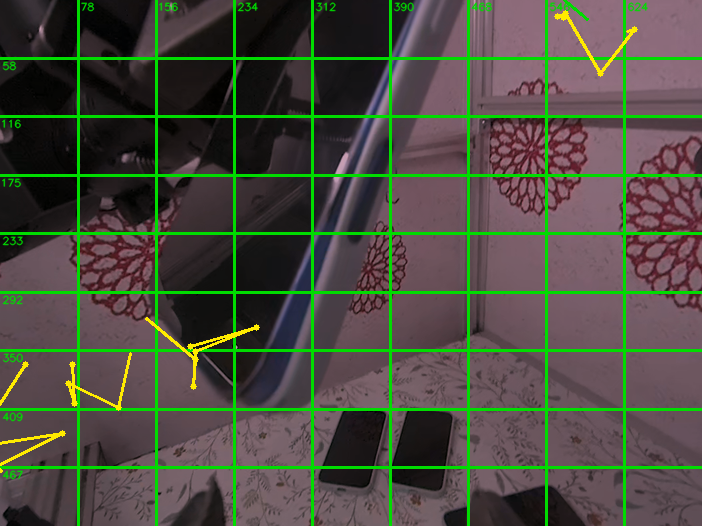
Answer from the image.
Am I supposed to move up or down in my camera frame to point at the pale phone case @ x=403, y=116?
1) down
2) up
2
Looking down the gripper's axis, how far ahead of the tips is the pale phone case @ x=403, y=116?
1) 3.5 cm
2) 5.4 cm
1
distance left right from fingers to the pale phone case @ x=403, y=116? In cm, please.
1.3 cm to the right
